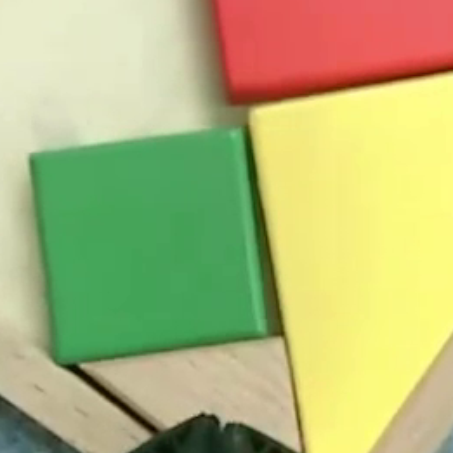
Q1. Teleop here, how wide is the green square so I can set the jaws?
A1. 3cm

